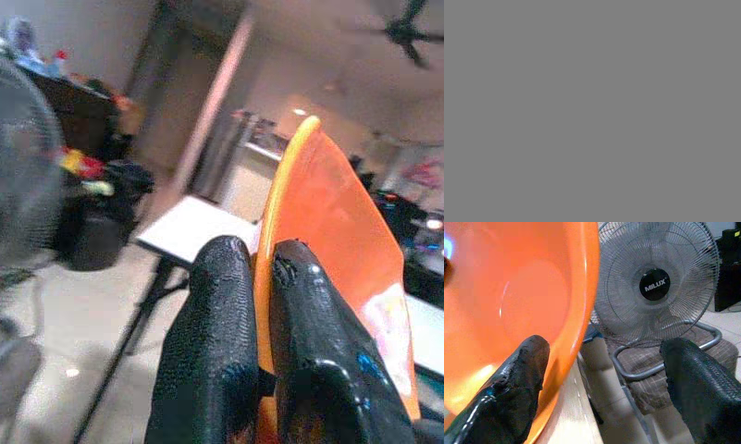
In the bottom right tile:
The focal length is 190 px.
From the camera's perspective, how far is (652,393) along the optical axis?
62.8 cm

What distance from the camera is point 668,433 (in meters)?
0.839

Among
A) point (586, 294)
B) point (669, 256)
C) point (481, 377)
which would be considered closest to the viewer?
point (586, 294)

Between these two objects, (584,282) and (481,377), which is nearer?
(584,282)

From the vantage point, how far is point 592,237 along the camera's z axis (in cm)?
9.1

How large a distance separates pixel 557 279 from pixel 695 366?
9.6 centimetres

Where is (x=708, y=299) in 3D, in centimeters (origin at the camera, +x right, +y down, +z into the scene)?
(38.2, -10.6, 60.4)

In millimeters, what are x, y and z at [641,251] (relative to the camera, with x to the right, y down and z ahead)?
(145, -232, 535)

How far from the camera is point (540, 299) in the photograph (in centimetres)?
13.7

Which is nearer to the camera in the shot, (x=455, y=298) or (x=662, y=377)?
(x=455, y=298)

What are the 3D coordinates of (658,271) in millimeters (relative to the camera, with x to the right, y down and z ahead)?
(196, -176, 543)

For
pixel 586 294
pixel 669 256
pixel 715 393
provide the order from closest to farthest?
pixel 715 393 < pixel 586 294 < pixel 669 256

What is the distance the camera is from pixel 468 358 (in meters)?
0.165

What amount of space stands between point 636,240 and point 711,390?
0.552 metres

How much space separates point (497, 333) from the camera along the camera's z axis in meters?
0.162

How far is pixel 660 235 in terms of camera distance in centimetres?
52.6

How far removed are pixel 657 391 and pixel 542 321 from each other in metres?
0.598

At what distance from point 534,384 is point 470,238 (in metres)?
0.152

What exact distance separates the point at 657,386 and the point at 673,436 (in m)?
0.371

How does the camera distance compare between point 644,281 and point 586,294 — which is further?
point 644,281

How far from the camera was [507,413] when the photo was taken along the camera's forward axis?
0.062 metres

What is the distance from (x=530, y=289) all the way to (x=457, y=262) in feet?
0.263

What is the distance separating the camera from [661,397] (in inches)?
24.98
